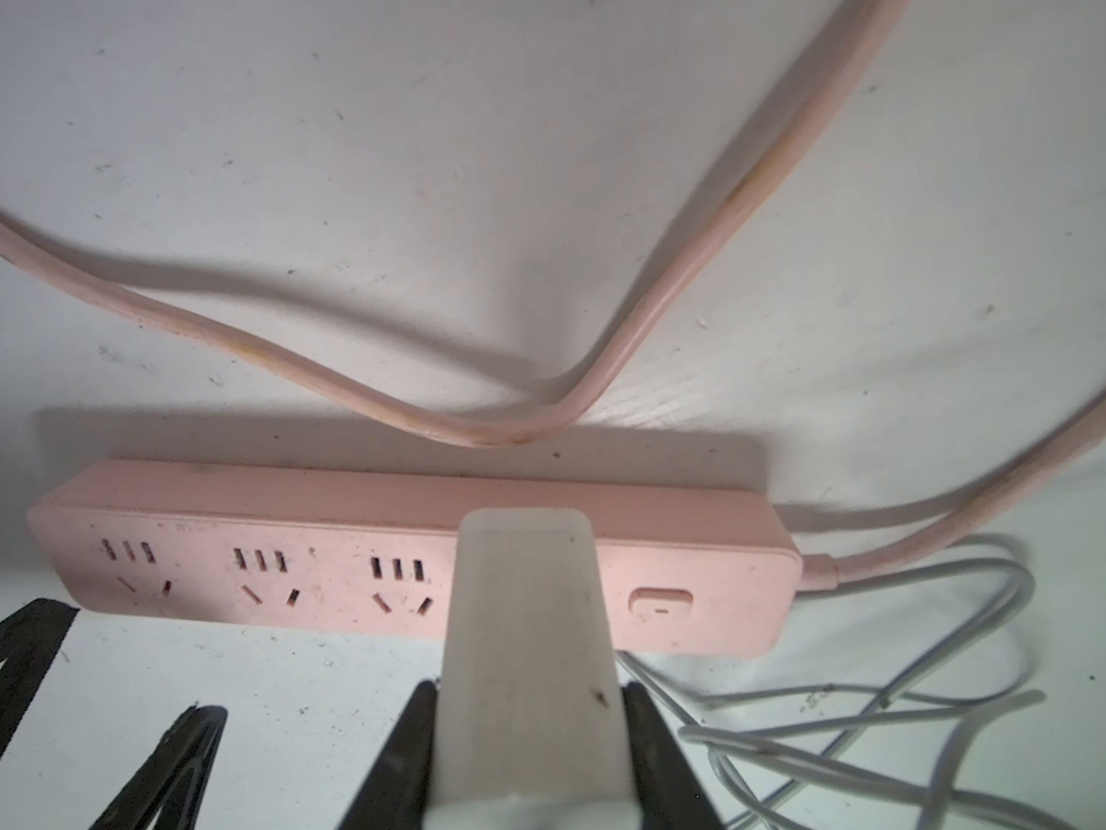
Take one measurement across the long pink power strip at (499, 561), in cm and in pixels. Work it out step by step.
True span ~ 22.6 cm
Opposite edges: (36, 538), (800, 576)
Span in the image = sqrt((800 - 36)**2 + (576 - 538)**2) = 765 px
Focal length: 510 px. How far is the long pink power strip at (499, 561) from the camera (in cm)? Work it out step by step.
Depth = focal length * true span / span in the image = 510 * 22.6 / 765 = 15.1 cm
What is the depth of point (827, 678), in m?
0.203
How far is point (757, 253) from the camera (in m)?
0.126
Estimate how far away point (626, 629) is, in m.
0.155
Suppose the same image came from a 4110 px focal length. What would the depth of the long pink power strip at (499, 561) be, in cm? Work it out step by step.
Depth = focal length * true span / span in the image = 4110 * 22.6 / 765 = 121.4 cm
